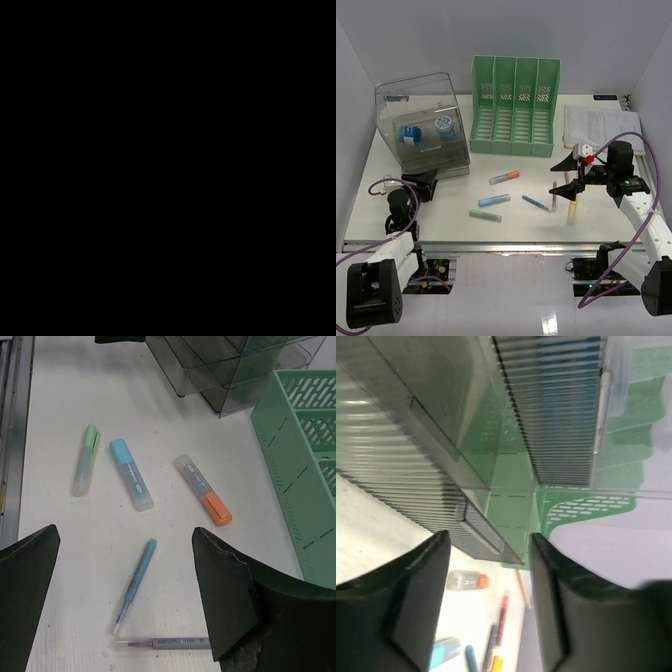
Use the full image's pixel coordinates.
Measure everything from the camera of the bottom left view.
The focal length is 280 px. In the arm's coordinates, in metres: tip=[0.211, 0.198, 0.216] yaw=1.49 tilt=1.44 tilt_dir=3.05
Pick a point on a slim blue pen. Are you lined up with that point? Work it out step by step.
Slim blue pen: pixel (137, 581)
Going straight down, the gripper lands at: (121, 608)
Offset right in the image ≈ 0.017 m
Offset up in the image ≈ 0.029 m
Image right, in the arm's axes = (cos(yaw), sin(yaw)) = (cos(1.49), sin(1.49)) = (0.081, 0.997)
Image up, in the arm's axes = (-sin(yaw), cos(yaw)) = (-0.997, 0.081)
Move = offset right × image right + offset up × image up = 0.017 × (0.081, 0.997) + 0.029 × (-0.997, 0.081) = (-0.028, 0.019) m
Target = tip + move = (0.211, 0.198) + (-0.028, 0.019) = (0.183, 0.217) m
Length of the move = √((-0.028)² + 0.019²) = 0.034 m
Lined up (within 0.02 m)? 0.034 ≥ 0.02, so no
